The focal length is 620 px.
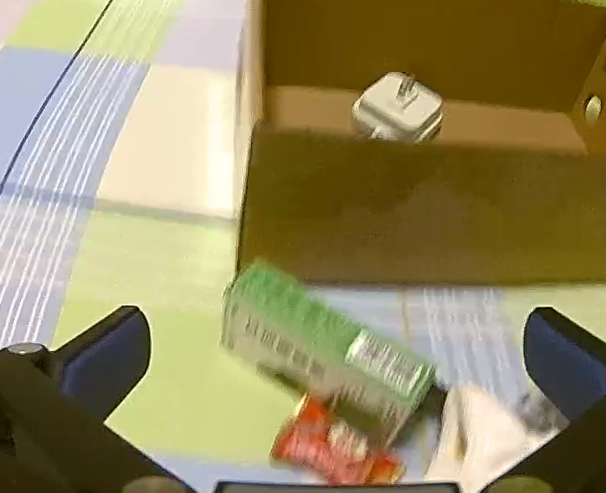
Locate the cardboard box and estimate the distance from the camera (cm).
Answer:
[473,209], 35.7 cm

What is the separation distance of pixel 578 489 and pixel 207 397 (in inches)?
11.79

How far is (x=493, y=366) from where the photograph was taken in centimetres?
38.7

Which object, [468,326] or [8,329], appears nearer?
[8,329]

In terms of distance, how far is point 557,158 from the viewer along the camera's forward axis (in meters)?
0.329

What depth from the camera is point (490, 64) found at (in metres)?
0.529

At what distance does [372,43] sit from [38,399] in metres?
0.475

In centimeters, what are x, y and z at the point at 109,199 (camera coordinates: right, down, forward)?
(-13.7, -3.1, 42.7)

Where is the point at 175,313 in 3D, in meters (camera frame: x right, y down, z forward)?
(-0.078, 0.042, 0.378)

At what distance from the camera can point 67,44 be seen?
0.530m

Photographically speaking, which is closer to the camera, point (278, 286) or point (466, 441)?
point (466, 441)

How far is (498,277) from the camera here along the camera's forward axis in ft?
1.377

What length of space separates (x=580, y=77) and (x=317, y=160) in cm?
36.2

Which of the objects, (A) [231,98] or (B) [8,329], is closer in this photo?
(B) [8,329]

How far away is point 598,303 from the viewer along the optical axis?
1.418 feet

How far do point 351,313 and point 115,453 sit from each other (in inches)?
13.09

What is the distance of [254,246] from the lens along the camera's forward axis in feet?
1.223

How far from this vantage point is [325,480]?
0.317m
